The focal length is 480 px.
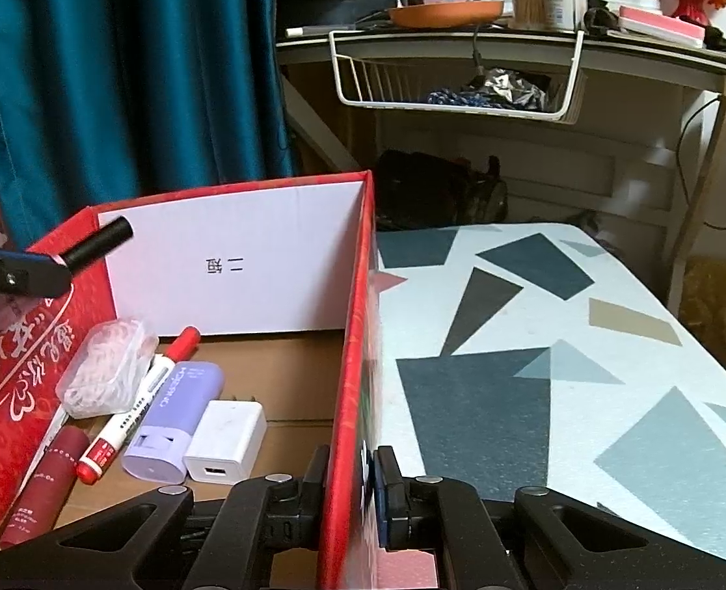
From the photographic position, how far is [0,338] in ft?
0.734

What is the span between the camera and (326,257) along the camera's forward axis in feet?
1.123

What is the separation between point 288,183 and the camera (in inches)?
12.87

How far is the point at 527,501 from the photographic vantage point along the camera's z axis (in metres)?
0.081

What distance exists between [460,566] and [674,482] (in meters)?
0.243

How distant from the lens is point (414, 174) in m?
0.991

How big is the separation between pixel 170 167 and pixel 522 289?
0.441m

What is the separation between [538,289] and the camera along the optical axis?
0.433 m

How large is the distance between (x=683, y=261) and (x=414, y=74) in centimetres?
60.1

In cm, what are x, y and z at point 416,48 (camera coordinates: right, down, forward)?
(7.3, -33.9, 60.6)

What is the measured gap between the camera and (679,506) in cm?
20.9

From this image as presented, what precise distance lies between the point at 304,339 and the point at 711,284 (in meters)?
0.888

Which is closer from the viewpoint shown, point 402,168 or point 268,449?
point 268,449

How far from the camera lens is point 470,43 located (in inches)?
22.00

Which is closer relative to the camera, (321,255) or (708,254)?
(321,255)

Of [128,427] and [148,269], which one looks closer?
[128,427]

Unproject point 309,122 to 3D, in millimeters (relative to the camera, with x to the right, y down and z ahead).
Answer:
(-90, -300, 808)

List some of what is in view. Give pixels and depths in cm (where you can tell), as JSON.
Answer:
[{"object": "purple case", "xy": [175, 421], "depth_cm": 25.9}, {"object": "red marker", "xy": [136, 408], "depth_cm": 27.8}, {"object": "white charger", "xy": [227, 440], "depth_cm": 24.9}, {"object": "teal curtain", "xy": [116, 50], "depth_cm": 48.8}, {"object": "wire basket", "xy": [455, 76]}, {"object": "dark red tube", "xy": [48, 489], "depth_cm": 21.3}]
